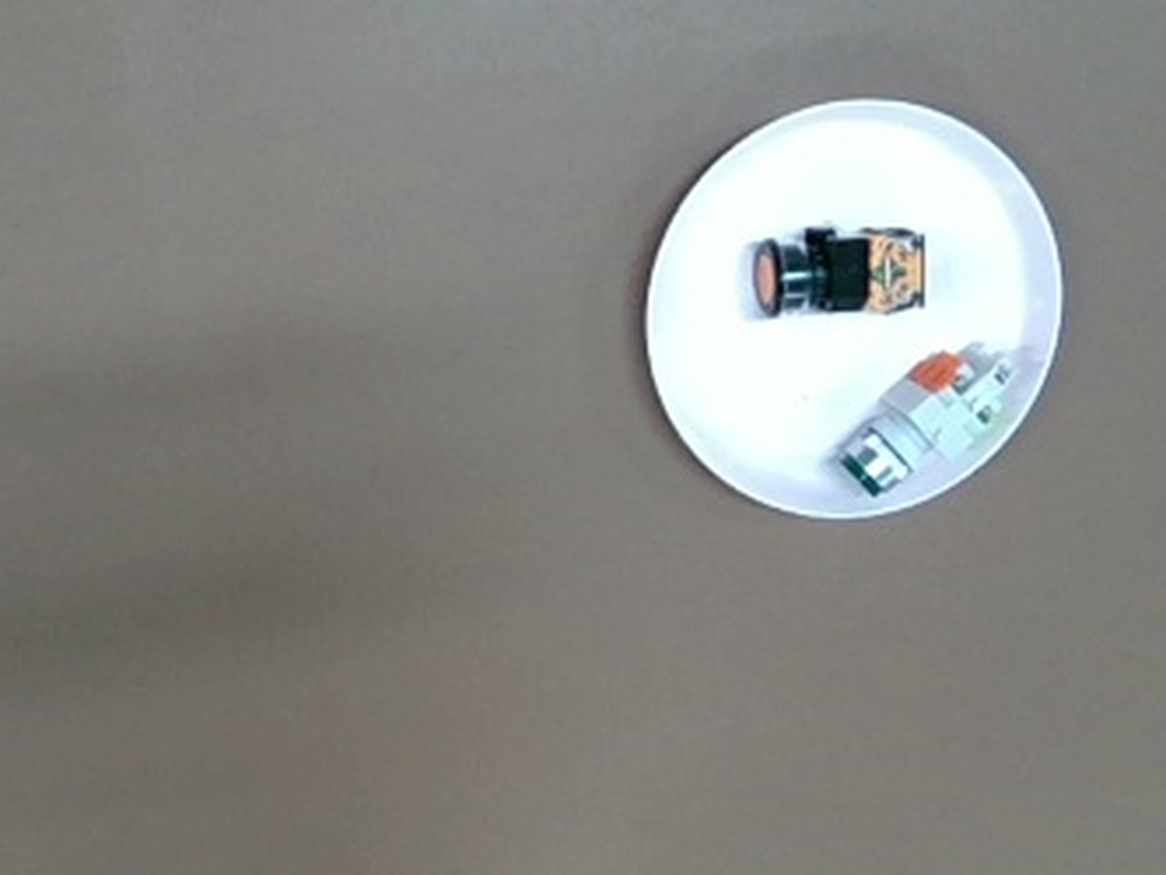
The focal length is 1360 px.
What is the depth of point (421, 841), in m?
0.665
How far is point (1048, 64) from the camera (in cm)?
58.9
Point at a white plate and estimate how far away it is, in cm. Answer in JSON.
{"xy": [761, 390], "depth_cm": 61.5}
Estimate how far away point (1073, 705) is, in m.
0.662
